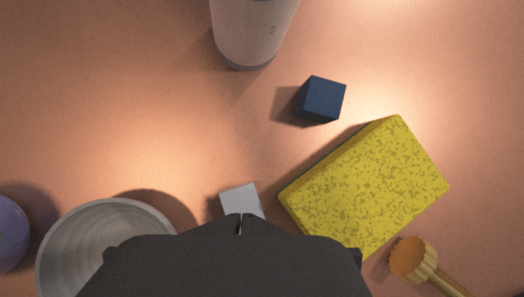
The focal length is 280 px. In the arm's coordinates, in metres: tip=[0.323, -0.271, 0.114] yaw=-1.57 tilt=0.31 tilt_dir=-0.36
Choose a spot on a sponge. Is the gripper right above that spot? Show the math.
Sponge: at (366, 187)
Spot straight below the gripper: (238, 202)
Gap right in the image ≈ 0.096 m
Gap up in the image ≈ 0.015 m
Image right, in the arm's axes = (cos(yaw), sin(yaw)) = (cos(-1.57), sin(-1.57)) = (0.001, -1.000)
Image up, in the arm's axes = (-sin(yaw), cos(yaw)) = (1.000, 0.001)
Move = gap right · image right + gap up · image up = 0.096 · (0.001, -1.000) + 0.015 · (1.000, 0.001) = (0.015, -0.096) m
New position = tip + move = (0.323, -0.271) + (0.015, -0.096) = (0.338, -0.367) m
Length of the move = √(0.015² + (-0.096)²) = 0.097 m
Lined up (within 0.02 m)? 0.097 ≥ 0.02, so no
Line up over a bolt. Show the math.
Bolt: at (421, 265)
Spot straight below the gripper: (238, 202)
Gap right in the image ≈ 0.142 m
Gap up in the image ≈ -0.047 m
Image right, in the arm's axes = (cos(yaw), sin(yaw)) = (cos(-1.57), sin(-1.57)) = (0.001, -1.000)
Image up, in the arm's axes = (-sin(yaw), cos(yaw)) = (1.000, 0.001)
Move = gap right · image right + gap up · image up = 0.142 · (0.001, -1.000) + (-0.047) · (1.000, 0.001) = (-0.047, -0.142) m
New position = tip + move = (0.323, -0.271) + (-0.047, -0.142) = (0.276, -0.413) m
Length of the move = √((-0.047)² + (-0.142)²) = 0.150 m
Lined up already (within 0.02 m)? 0.150 ≥ 0.02, so no
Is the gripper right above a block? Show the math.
Block: at (320, 100)
Spot straight below the gripper: (238, 202)
Gap right in the image ≈ 0.063 m
Gap up in the image ≈ 0.082 m
Image right, in the arm's axes = (cos(yaw), sin(yaw)) = (cos(-1.57), sin(-1.57)) = (0.001, -1.000)
Image up, in the arm's axes = (-sin(yaw), cos(yaw)) = (1.000, 0.001)
Move = gap right · image right + gap up · image up = 0.063 · (0.001, -1.000) + 0.082 · (1.000, 0.001) = (0.082, -0.063) m
New position = tip + move = (0.323, -0.271) + (0.082, -0.063) = (0.405, -0.334) m
Length of the move = √(0.082² + (-0.063)²) = 0.103 m
Lined up (within 0.02 m)? 0.103 ≥ 0.02, so no
